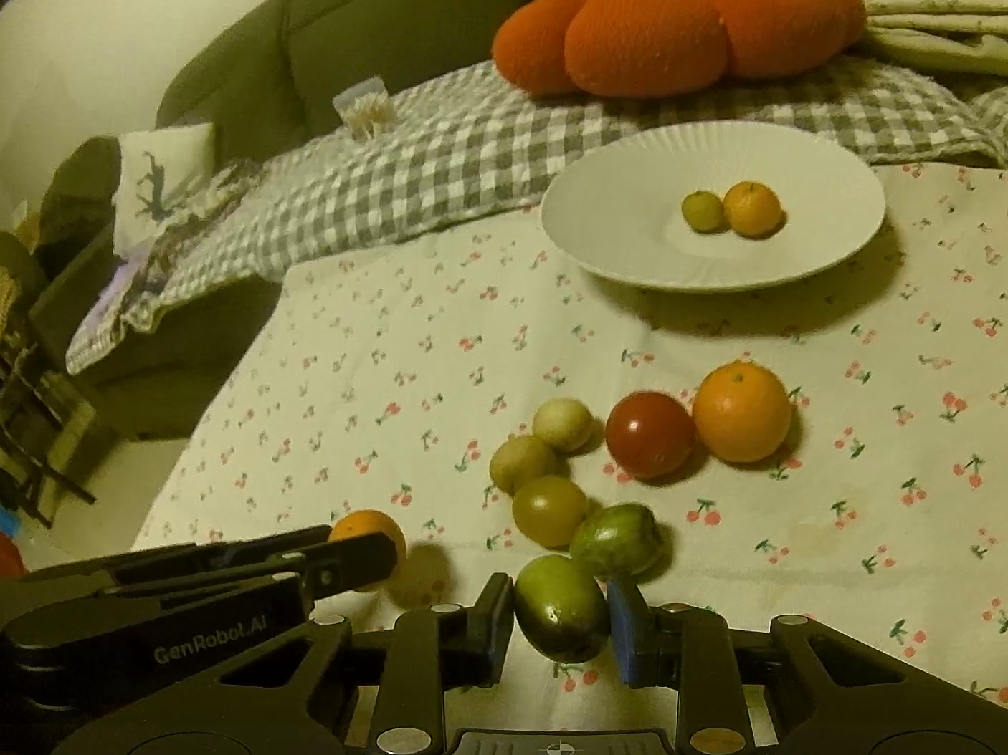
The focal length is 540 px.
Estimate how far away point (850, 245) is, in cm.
22.3
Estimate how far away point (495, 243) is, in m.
0.393
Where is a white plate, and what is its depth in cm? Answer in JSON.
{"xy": [612, 198], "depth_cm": 32.3}
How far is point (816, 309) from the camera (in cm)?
24.9
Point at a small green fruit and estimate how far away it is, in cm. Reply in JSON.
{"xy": [702, 210], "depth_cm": 29.4}
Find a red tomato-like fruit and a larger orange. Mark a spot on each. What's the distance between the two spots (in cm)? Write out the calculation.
Red tomato-like fruit: pixel (650, 435), depth ≈ 20.6 cm
Larger orange: pixel (741, 411), depth ≈ 19.3 cm
Difference in the image plane ≈ 3.4 cm
Depth difference = 20.6 - 19.3 = 1.3 cm
Straight-line distance = sqrt(difference in the image plane^2 + depth difference^2) = sqrt(3.4^2 + 1.3^2) = 3.6 cm
